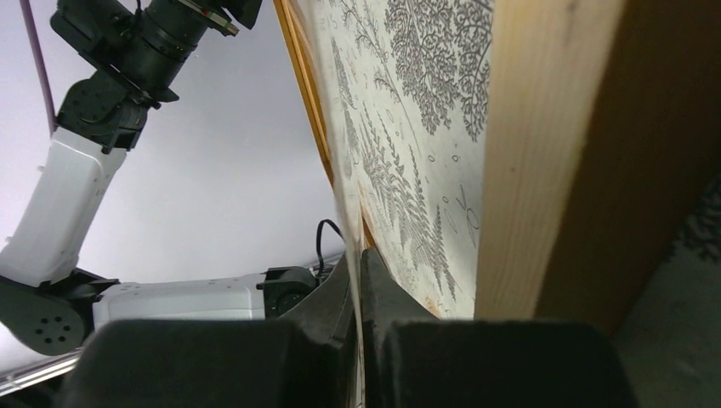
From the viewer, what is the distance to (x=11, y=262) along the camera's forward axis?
401 mm

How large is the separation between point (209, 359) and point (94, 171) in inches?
18.35

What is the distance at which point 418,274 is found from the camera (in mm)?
225

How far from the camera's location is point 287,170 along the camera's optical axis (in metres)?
0.72

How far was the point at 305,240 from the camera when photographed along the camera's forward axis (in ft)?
2.74

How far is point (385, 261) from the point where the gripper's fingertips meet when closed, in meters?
0.22

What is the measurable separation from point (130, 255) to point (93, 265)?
0.07 meters

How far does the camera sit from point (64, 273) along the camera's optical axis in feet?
1.42

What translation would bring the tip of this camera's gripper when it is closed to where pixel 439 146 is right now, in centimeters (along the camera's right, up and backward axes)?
(2.5, 3.8, 2.9)

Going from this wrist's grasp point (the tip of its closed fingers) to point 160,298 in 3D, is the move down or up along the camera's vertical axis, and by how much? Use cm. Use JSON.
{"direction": "down", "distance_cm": 9.1}

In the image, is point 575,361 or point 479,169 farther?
point 479,169

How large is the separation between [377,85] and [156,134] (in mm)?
566

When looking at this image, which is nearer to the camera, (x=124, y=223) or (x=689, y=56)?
(x=689, y=56)

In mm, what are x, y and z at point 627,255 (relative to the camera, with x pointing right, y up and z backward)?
(39, -7, -54)

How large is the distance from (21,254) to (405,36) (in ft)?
1.63

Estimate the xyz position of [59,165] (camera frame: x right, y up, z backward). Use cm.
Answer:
(-32.7, 4.6, -39.0)

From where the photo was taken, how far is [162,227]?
71.1cm

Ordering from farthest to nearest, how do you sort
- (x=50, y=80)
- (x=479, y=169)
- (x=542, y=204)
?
(x=50, y=80) > (x=479, y=169) > (x=542, y=204)

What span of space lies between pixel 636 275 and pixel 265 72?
2.050 feet

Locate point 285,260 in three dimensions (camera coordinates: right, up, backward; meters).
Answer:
(-0.182, -0.121, -0.851)

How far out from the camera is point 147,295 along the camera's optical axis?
1.444 ft

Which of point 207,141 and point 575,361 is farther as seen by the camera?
point 207,141

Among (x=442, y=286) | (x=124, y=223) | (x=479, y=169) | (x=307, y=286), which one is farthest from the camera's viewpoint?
(x=124, y=223)

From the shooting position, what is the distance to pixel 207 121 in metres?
0.62

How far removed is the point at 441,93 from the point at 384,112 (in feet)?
0.24

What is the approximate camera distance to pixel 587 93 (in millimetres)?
46

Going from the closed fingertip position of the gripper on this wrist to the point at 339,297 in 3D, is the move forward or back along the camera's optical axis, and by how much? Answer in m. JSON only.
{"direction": "back", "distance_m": 0.059}
